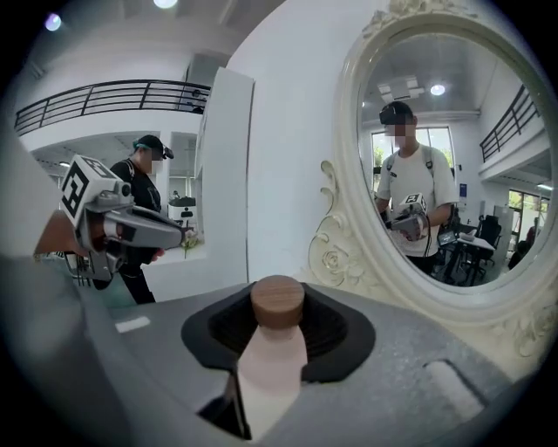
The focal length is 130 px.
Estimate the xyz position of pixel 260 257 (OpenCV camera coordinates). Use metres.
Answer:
(-0.099, 0.180, 0.655)

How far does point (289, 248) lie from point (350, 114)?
418 millimetres

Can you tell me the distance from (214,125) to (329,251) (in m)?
0.781

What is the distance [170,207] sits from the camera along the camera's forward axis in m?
1.475

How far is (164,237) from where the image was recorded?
0.430ft

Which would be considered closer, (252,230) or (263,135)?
(263,135)

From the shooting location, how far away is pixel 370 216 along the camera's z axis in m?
0.215

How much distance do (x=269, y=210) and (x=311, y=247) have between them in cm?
26.4

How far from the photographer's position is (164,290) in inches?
20.70

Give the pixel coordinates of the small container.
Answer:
(273,347)

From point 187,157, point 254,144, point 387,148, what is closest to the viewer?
point 387,148

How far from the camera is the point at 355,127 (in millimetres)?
222

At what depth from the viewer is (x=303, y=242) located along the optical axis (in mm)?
398

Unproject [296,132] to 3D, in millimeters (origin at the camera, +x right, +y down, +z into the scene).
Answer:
(56, -292, 380)

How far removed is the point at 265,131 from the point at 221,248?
0.645 m

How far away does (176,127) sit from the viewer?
176.9cm

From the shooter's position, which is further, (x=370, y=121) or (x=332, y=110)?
(x=332, y=110)

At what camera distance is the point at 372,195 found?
0.224 m
